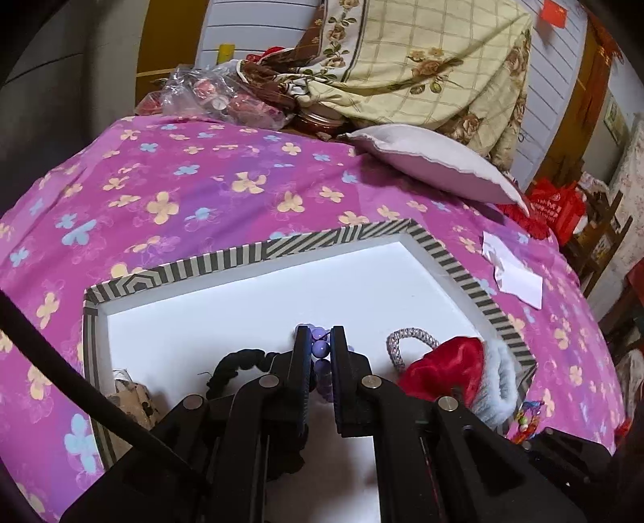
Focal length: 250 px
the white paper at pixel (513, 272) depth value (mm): 324
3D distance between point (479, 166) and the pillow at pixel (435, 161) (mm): 133
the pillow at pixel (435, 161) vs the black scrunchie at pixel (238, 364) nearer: black scrunchie
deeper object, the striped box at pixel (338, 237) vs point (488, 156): point (488, 156)
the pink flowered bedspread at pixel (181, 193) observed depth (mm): 257
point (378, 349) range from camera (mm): 190
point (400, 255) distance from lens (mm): 283
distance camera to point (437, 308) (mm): 240
